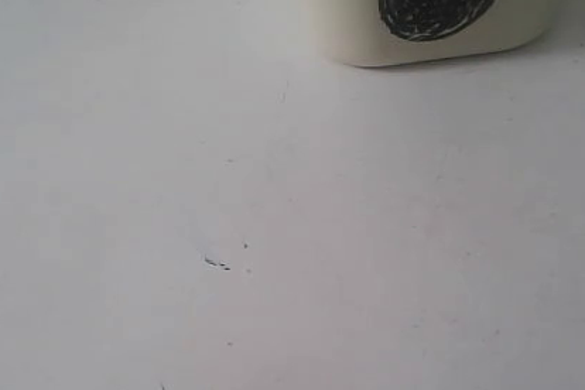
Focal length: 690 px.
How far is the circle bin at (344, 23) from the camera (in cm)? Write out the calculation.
Physical span ≈ 13.6 cm
Edge pixels: (321, 17), (551, 17)
Span in the image = 551 − 321 = 230 px
Distance = focal length × physical span / span in the image = 690 × 13.6 / 230 = 40.8 cm
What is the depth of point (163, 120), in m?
0.410
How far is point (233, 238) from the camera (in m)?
0.332
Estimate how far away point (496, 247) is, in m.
0.313
